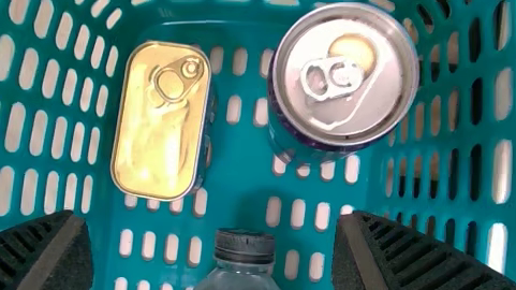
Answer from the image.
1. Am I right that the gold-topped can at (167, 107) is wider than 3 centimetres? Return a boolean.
True
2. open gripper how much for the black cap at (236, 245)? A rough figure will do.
Around 2 centimetres.
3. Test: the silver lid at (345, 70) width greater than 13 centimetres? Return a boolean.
False
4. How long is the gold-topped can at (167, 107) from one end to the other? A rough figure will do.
Around 10 centimetres.
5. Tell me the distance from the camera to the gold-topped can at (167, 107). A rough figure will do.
Around 26 centimetres.
